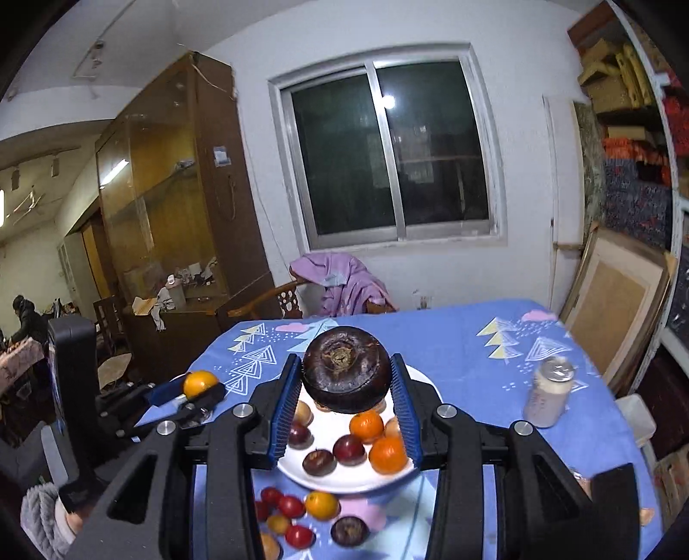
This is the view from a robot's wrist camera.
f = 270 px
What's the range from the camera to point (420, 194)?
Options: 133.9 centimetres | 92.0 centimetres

133.9 centimetres

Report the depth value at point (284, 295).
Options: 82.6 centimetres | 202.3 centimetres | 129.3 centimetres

129.3 centimetres

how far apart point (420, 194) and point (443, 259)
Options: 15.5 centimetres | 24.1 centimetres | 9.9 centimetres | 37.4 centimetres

37.4 centimetres

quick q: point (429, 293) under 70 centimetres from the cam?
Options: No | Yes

No

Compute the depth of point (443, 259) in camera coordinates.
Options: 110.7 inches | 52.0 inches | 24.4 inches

52.0 inches

